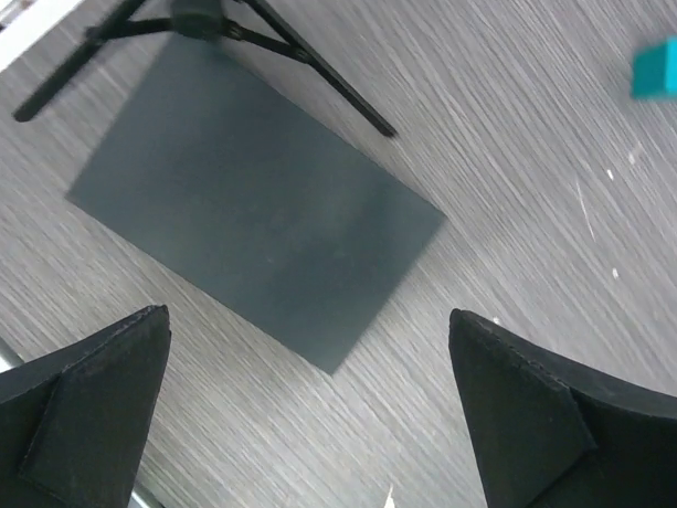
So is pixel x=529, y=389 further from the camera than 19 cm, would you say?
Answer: no
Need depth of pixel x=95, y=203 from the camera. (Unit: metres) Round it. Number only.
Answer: 0.22
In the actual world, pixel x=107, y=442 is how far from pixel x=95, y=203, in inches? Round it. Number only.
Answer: 6
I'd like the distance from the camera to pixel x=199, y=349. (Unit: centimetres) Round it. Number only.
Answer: 26
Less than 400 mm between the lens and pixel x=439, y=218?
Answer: yes
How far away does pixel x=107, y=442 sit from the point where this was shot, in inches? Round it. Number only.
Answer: 4
